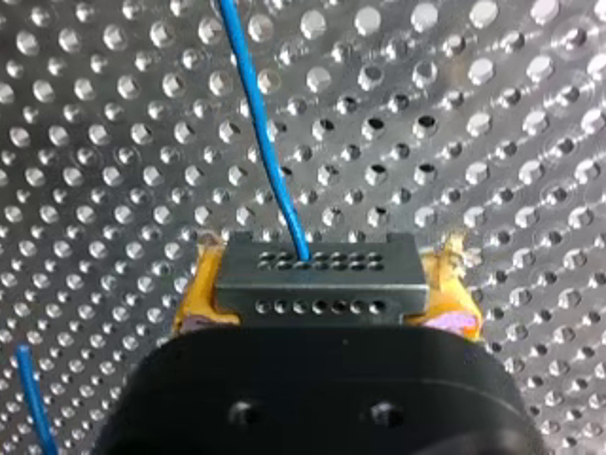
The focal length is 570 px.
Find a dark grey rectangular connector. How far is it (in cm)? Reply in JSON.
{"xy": [360, 285], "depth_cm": 11.5}
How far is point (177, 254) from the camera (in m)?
0.28
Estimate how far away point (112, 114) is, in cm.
24.5
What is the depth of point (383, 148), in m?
0.23
